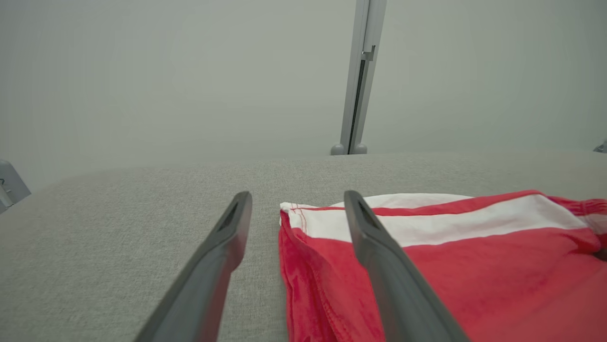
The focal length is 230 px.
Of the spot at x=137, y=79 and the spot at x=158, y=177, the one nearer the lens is the spot at x=158, y=177.
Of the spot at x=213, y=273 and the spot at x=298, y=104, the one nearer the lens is the spot at x=213, y=273.
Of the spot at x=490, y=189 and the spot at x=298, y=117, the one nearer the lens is the spot at x=490, y=189.
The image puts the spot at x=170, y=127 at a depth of 63.1 cm.
